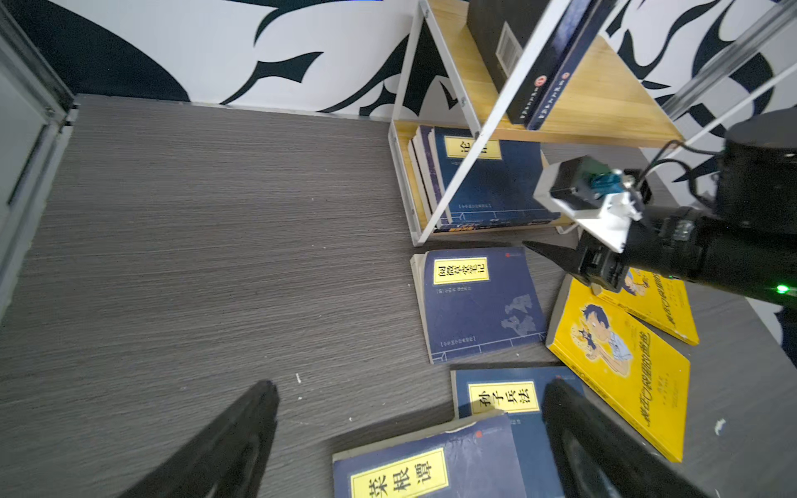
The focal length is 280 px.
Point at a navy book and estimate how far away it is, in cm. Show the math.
Pixel: (455, 459)
Opposite edges: (335, 454), (516, 454)
Span in the image = 516 - 335 = 181 px
True span ≈ 18.4 cm
Depth = focal length * true span / span in the image = 280 * 18.4 / 181 = 28.5 cm
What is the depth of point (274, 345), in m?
0.298
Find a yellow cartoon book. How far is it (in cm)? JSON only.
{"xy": [621, 358], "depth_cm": 39.1}
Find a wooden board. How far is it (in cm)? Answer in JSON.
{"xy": [604, 111], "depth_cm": 30.3}
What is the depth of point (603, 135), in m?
0.279
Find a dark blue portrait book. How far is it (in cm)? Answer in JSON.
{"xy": [474, 286], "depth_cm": 38.2}
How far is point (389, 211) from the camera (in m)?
0.419
